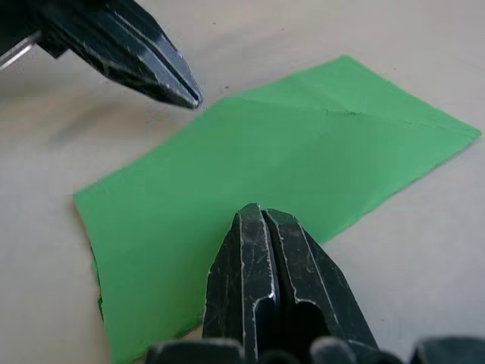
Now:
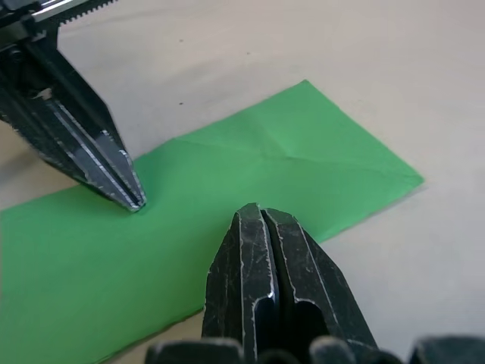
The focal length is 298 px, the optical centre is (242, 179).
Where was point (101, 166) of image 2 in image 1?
moved
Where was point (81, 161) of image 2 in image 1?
moved
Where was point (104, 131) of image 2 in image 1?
moved
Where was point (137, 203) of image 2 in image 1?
moved
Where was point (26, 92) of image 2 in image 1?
moved
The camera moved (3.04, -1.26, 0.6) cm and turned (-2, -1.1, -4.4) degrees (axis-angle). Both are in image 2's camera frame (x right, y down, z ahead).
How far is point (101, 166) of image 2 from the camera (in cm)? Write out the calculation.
Match in image 1: it moved, so can't triangulate
Depth ≈ 10.9 cm
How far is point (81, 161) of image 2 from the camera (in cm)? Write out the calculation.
Match in image 1: it moved, so can't triangulate
Depth ≈ 10.7 cm
